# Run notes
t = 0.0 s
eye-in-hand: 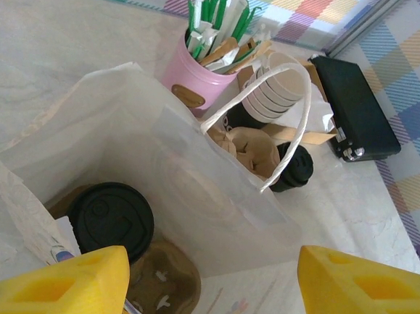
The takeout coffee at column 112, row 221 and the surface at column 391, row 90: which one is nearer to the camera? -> The closer one is the takeout coffee at column 112, row 221.
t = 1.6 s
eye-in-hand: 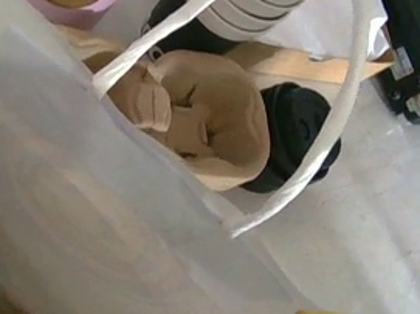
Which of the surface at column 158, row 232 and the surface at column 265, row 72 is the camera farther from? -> It would be the surface at column 265, row 72.
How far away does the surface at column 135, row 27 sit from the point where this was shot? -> Approximately 21.8 in.
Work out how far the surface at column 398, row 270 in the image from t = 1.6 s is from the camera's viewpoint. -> I'd estimate 25.5 in.
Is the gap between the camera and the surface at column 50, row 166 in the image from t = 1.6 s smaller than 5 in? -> No
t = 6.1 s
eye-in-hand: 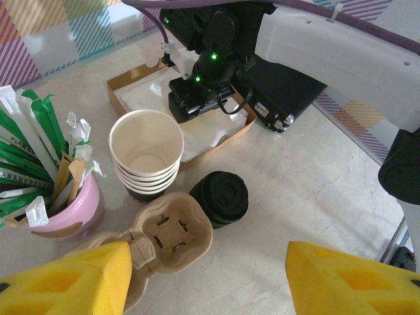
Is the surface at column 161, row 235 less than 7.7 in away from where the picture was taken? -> No
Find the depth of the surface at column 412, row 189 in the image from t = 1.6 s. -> It's roughly 27.8 in from the lens.
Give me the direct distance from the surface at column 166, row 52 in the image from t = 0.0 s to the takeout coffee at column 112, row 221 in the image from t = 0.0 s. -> The distance is about 16.9 in.
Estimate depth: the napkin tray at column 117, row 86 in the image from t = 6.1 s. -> Estimated at 19.3 in.
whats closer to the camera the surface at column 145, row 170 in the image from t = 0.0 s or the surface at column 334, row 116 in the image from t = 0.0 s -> The surface at column 145, row 170 in the image from t = 0.0 s is in front.
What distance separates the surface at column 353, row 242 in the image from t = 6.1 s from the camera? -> Looks like 19.9 in.
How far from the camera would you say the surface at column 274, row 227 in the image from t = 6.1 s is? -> Roughly 19.0 in from the viewpoint.
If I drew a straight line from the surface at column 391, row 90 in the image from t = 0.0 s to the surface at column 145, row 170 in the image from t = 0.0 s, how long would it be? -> Just about 32.1 in.
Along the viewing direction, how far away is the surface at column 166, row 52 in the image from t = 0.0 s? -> It's about 23.5 in away.
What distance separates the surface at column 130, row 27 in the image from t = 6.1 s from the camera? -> I'd estimate 23.8 in.
